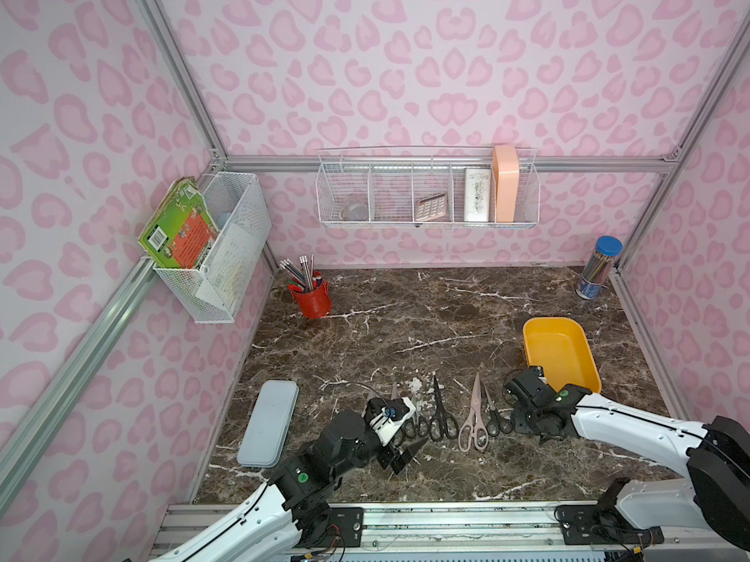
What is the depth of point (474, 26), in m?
0.768
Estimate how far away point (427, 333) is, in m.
1.067
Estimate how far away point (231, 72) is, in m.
0.820
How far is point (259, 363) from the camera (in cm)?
100.9
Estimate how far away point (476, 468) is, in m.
0.826
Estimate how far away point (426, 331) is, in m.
1.068
